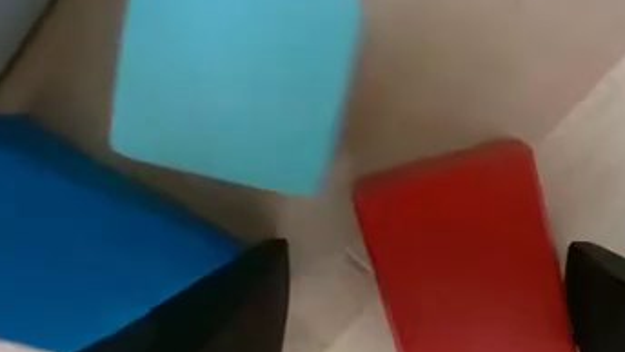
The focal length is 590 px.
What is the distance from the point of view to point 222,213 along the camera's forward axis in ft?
0.380

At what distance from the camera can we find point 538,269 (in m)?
0.097

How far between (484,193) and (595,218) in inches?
1.22

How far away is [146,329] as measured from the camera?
75 mm

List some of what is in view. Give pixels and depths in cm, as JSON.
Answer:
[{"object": "dark blue block", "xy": [9, 234], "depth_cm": 9.9}, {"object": "light cyan cube", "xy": [237, 60], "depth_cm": 7.9}, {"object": "red block", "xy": [473, 309], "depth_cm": 10.0}]

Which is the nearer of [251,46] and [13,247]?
[251,46]

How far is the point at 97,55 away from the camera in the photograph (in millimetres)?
113

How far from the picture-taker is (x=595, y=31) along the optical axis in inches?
4.11

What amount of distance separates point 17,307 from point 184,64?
5.3cm

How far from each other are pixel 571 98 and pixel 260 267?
65mm

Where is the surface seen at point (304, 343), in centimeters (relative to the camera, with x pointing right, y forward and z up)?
(-0.1, 11.9, -3.4)

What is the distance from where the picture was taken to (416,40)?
0.351 ft

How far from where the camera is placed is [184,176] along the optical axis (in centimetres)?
11.6

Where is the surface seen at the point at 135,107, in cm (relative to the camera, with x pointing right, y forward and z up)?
(-2.4, 8.2, 0.9)

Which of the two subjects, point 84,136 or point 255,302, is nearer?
point 255,302

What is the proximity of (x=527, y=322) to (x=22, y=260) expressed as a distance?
0.085 metres

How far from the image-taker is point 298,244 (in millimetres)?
115
